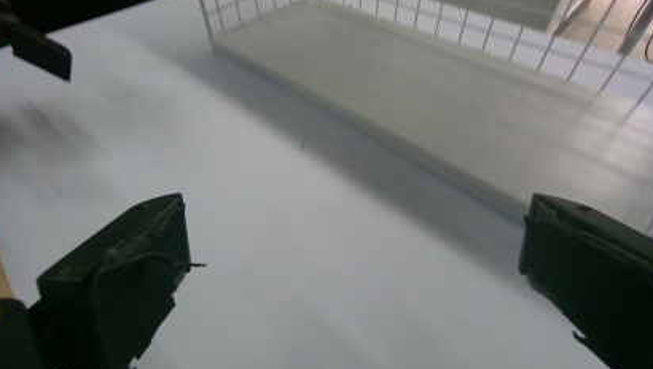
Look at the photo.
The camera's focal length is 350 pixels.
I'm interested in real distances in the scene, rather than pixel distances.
straight-line distance the spot at pixel <107, 172> to the spot at pixel <578, 245>	0.28m.
the spot at pixel <107, 172> depth from viewpoint	0.26m.
measured distance the spot at pixel <548, 231> to the spot at pixel <195, 250>	0.19m.
distance between the spot at pixel <362, 178> and the spot at pixel <454, 307>	0.10m.
